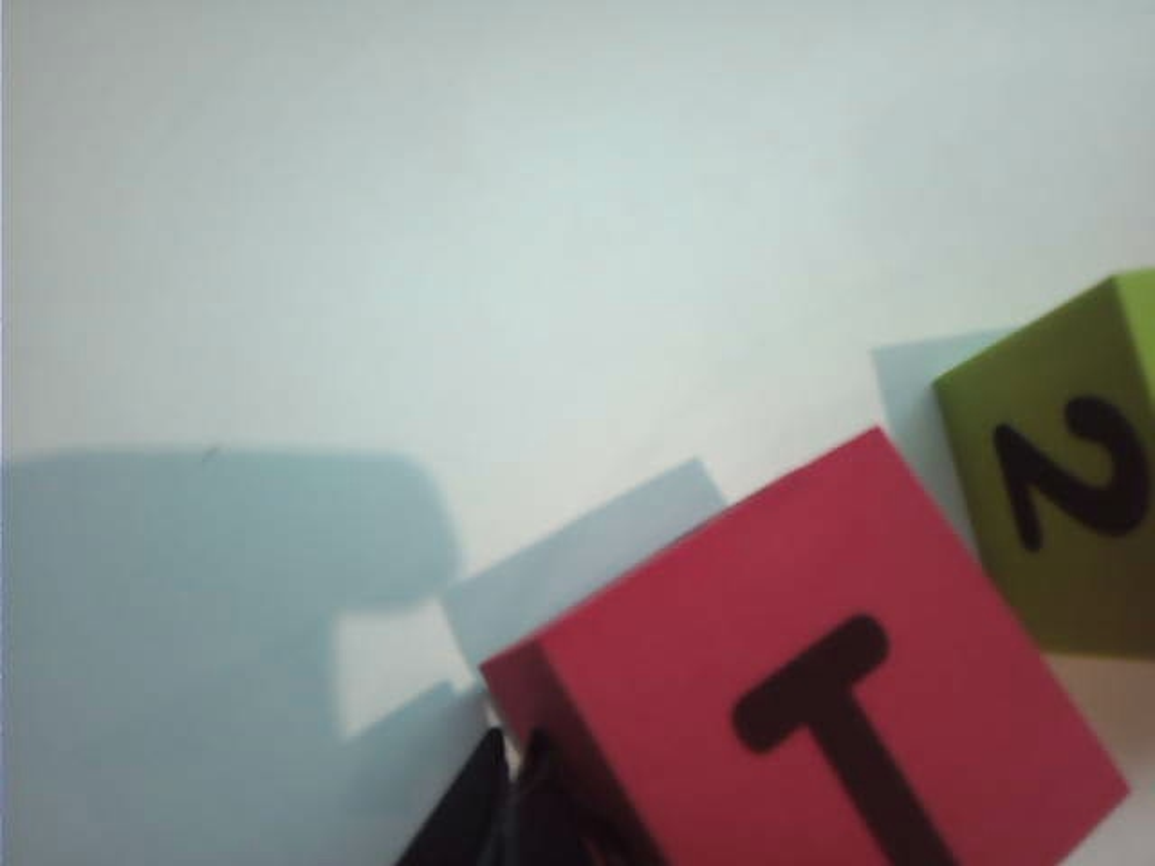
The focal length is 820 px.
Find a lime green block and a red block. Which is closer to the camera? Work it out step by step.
Lime green block: at (1049, 414), depth ≈ 12.2 cm
Red block: at (807, 686), depth ≈ 8.5 cm
Comparison: 8.5 < 12.2
Closer: red block
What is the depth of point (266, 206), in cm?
15.0
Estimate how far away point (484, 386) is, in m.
0.14
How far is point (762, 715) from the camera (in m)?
0.08
